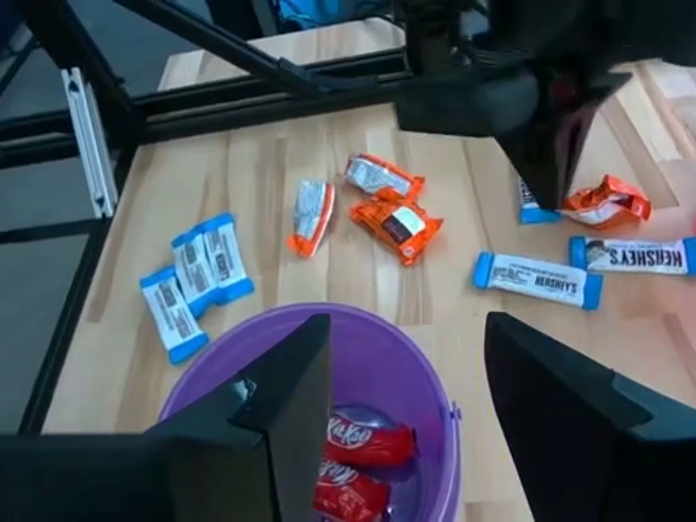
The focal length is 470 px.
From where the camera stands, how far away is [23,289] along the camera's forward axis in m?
1.619

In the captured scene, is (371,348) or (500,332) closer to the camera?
(500,332)

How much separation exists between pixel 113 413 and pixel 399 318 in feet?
0.766

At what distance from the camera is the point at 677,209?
0.377 metres

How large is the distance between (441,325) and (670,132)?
295 mm

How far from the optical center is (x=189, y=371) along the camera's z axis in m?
0.253

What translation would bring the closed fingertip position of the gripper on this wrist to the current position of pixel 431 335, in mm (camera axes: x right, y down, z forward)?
(47, 39, 252)

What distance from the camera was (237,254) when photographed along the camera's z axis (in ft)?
1.425

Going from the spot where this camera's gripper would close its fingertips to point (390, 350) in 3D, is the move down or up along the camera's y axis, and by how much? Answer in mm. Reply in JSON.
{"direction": "down", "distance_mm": 30}

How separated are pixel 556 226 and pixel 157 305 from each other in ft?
1.131

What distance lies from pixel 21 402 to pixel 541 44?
0.460 m

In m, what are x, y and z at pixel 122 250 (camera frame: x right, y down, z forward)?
(-0.221, -0.011, 0.477)

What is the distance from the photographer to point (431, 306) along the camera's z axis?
0.374 meters

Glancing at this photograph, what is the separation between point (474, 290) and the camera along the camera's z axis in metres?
0.374

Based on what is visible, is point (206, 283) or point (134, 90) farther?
point (134, 90)

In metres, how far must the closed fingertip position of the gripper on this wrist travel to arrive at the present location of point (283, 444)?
0.052

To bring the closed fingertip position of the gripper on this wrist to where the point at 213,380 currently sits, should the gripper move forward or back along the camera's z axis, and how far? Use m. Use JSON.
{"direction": "forward", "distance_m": 0.153}

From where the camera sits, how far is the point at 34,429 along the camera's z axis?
1.255 ft

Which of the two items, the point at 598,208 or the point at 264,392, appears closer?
the point at 264,392

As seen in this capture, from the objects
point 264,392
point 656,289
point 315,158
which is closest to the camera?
point 264,392

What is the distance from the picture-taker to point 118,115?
1.771ft

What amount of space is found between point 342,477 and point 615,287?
244mm

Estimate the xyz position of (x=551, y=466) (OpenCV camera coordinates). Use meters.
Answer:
(0.034, 0.034, 0.076)

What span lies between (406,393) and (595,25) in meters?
0.207

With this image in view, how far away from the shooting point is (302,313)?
0.865 ft

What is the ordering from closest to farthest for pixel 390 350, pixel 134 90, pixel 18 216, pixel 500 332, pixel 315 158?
1. pixel 500 332
2. pixel 390 350
3. pixel 315 158
4. pixel 134 90
5. pixel 18 216

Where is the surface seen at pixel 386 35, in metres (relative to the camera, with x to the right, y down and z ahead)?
(0.050, -0.293, 0.608)
